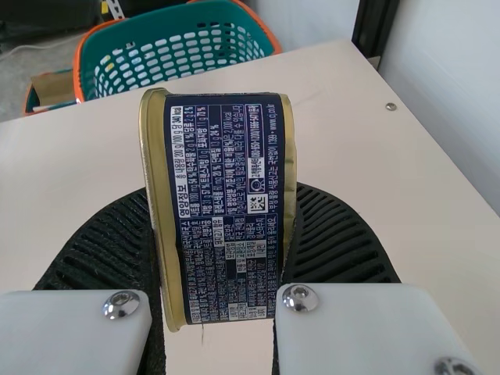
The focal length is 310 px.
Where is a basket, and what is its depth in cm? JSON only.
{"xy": [169, 43], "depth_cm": 71.4}
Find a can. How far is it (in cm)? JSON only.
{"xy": [219, 154], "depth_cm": 9.2}
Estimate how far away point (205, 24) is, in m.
0.717
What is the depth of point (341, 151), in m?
0.391
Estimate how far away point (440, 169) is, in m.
0.365
